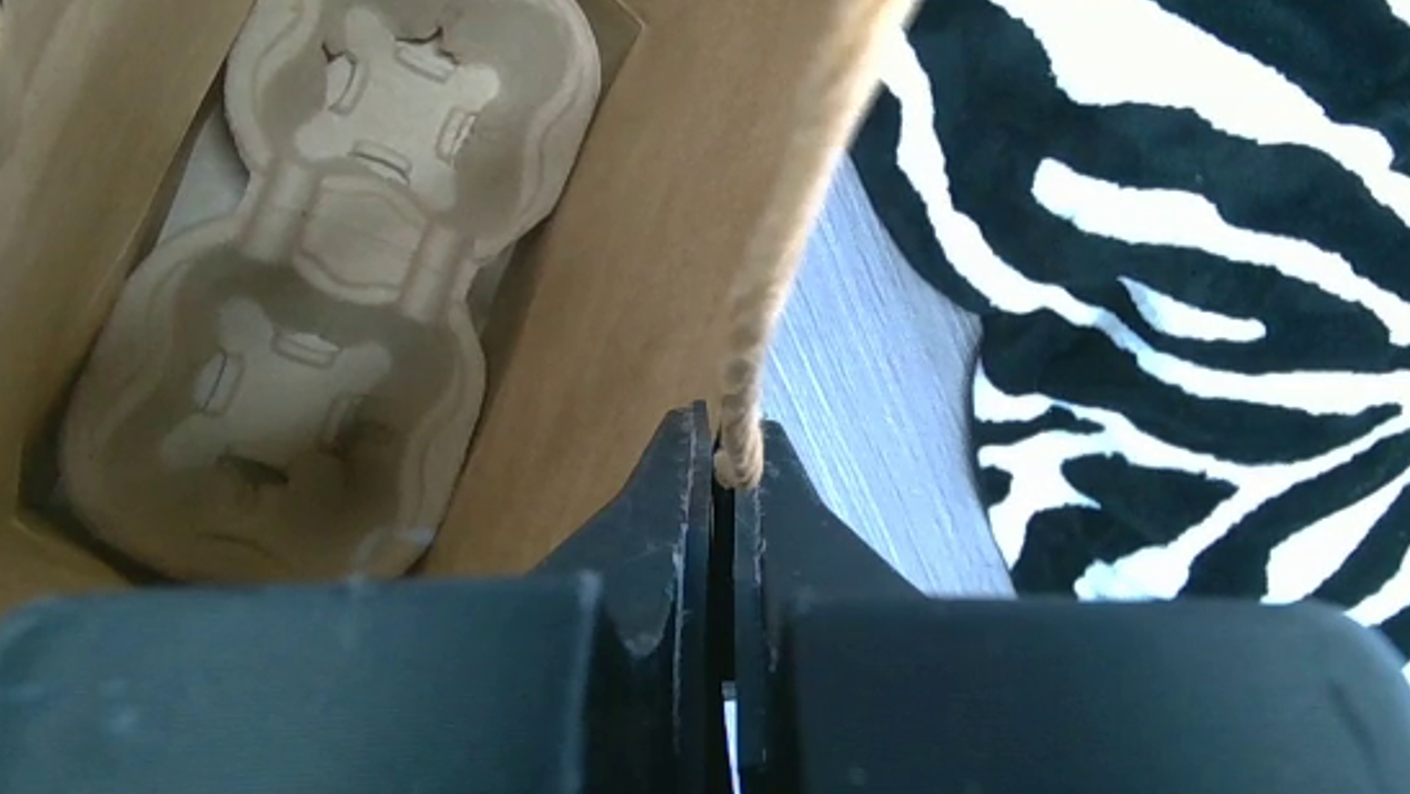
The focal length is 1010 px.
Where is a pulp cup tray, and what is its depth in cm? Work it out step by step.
Pixel: (331, 212)
Opposite edges: (182, 187), (472, 314)
Apparent size = sqrt((472 - 182)**2 + (314 - 187)**2) = 317 px
Real size ~ 8.1 cm
Distance = focal length * real size / apparent size = 1010 * 8.1 / 317 = 25.8 cm
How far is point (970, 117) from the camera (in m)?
0.440
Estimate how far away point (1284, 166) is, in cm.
39.4
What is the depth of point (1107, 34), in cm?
40.2
